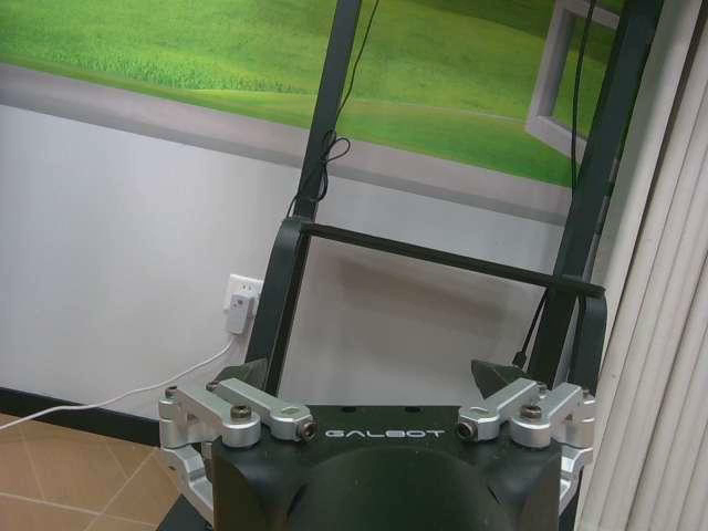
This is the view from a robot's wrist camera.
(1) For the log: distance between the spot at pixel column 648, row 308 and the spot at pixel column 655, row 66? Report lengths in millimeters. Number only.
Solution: 475
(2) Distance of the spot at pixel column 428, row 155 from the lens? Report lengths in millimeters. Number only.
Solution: 933
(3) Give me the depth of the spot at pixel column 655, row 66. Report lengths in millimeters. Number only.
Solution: 844
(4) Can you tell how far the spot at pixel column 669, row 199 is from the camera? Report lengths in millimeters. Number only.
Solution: 801
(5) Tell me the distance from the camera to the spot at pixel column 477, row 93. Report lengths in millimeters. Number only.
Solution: 919
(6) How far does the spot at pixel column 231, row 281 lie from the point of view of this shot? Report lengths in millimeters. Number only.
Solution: 962
